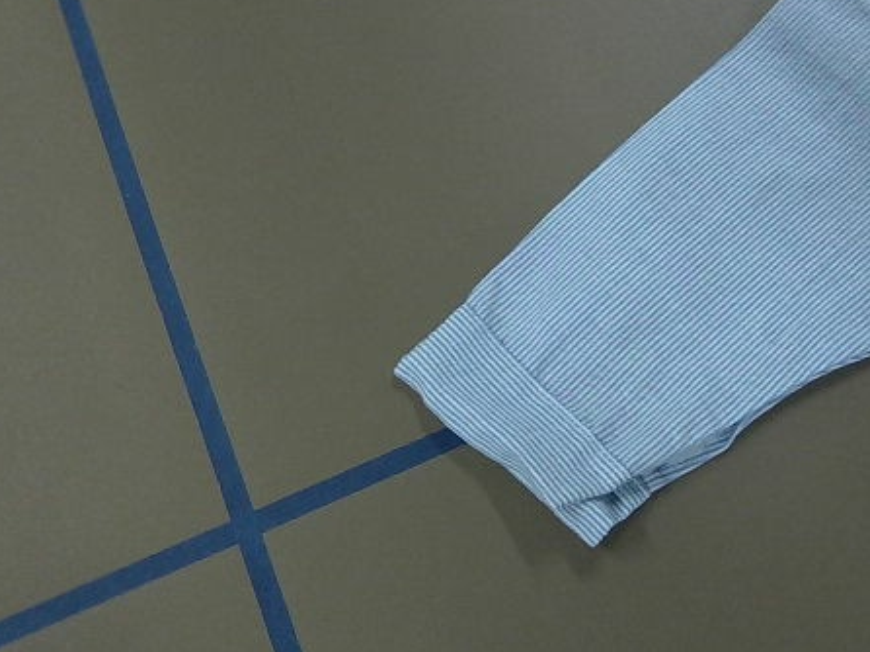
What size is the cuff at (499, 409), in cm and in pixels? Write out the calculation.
Real span ≈ 11.1 cm
Endpoints: (428, 338), (615, 523)
Apparent span = √((615 − 428)² + (523 − 338)²) = 263 px
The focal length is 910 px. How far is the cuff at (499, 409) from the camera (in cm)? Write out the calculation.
Distance from the camera = focal length × real span / apparent span = 910 × 11.1 / 263 = 38.4 cm
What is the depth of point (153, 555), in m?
0.369
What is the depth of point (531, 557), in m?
0.369
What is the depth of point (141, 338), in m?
0.397
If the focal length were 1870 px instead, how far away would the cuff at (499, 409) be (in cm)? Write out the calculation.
Distance from the camera = focal length × real span / apparent span = 1870 × 11.1 / 263 = 78.9 cm
